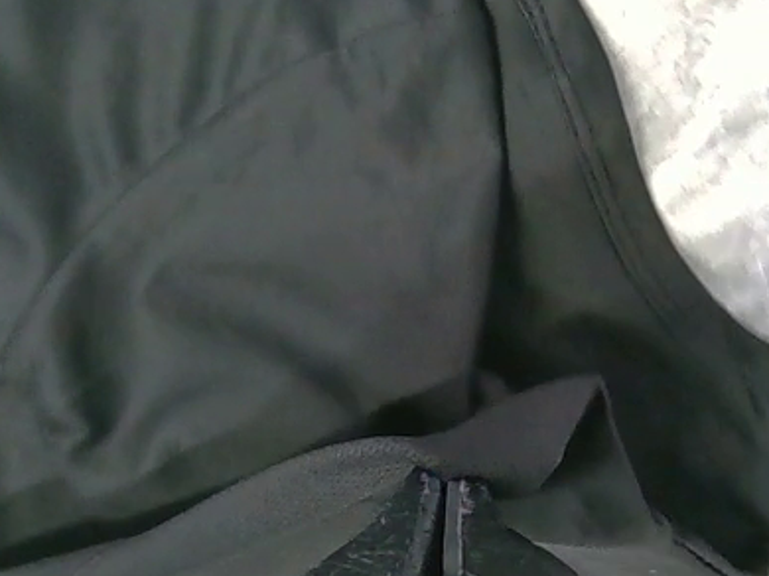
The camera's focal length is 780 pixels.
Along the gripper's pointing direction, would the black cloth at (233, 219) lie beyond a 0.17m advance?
nope
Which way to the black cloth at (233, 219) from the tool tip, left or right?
left
